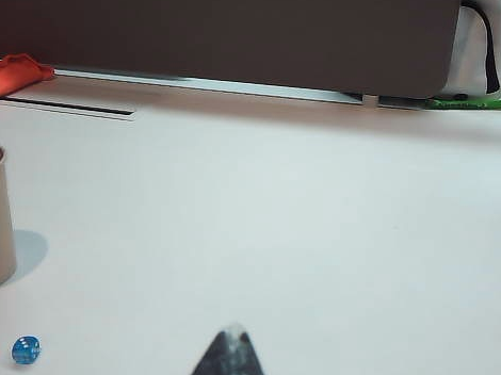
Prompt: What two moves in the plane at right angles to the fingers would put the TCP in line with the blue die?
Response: Left by 14.4 cm; down by 17.6 cm

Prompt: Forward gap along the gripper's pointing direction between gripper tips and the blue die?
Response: ~12.0 cm

